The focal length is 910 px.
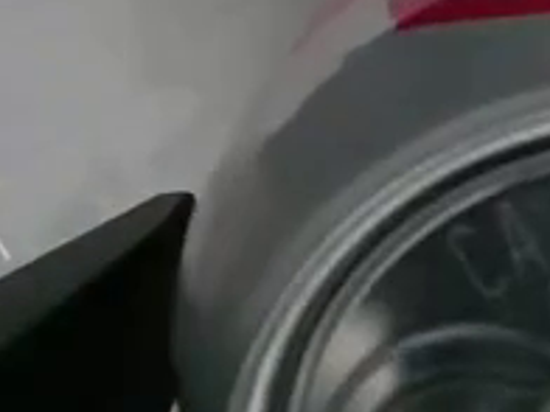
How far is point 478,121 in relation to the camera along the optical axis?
0.197ft

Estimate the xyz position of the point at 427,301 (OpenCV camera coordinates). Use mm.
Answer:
(11, 7, 65)

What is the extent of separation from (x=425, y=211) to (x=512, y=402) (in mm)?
16

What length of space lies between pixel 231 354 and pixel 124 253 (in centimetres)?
2.3

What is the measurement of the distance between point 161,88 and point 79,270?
99 millimetres

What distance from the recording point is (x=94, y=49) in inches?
7.05

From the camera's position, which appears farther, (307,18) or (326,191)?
(307,18)

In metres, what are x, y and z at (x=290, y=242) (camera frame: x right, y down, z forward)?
(0.001, 0.002, 0.066)

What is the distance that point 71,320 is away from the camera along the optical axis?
79mm

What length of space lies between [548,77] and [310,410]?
0.097 ft

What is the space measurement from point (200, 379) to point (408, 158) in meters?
0.027

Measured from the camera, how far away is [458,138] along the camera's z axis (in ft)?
0.197

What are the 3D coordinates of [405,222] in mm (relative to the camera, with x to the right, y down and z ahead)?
(9, 1, 63)

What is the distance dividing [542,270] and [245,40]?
12.1cm

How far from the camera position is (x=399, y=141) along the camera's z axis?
6.3 centimetres

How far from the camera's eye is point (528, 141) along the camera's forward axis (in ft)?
0.197

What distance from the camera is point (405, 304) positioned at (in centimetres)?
6.5

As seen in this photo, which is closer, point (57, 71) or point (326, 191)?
point (326, 191)

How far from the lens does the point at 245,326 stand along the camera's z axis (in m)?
0.069

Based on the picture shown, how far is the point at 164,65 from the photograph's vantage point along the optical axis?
7.04 inches
